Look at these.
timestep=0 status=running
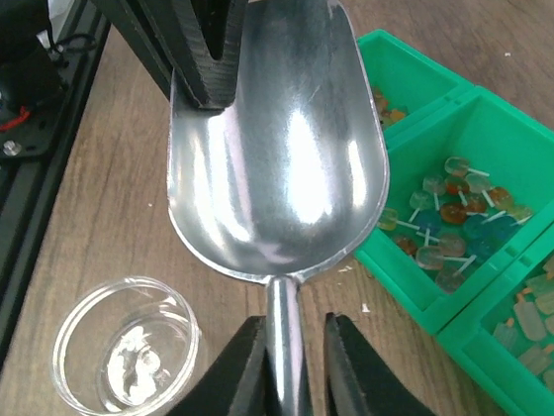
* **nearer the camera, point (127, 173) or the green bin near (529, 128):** the green bin near (529, 128)
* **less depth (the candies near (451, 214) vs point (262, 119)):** point (262, 119)
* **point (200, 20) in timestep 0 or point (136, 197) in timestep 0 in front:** point (200, 20) in timestep 0
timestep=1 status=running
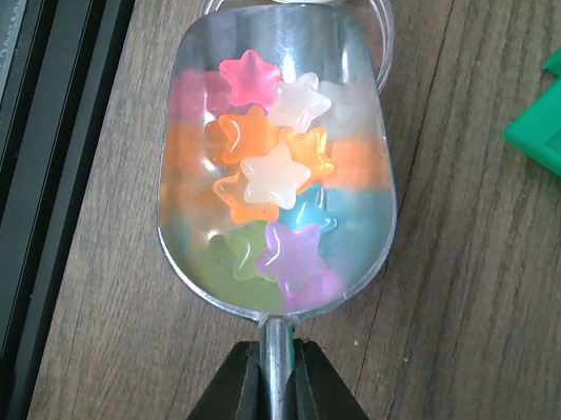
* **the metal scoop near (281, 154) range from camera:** 11.0 centimeters
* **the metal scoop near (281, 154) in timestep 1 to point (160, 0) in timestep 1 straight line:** 18.4 centimeters
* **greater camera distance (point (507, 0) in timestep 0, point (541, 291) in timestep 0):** point (507, 0) in timestep 0
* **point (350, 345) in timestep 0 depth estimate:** 7.4 centimeters
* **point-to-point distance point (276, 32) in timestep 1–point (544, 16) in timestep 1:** 18.4 centimeters
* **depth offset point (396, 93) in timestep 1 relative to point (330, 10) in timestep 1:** 10.3 centimeters
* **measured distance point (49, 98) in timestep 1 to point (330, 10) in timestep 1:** 19.0 centimeters
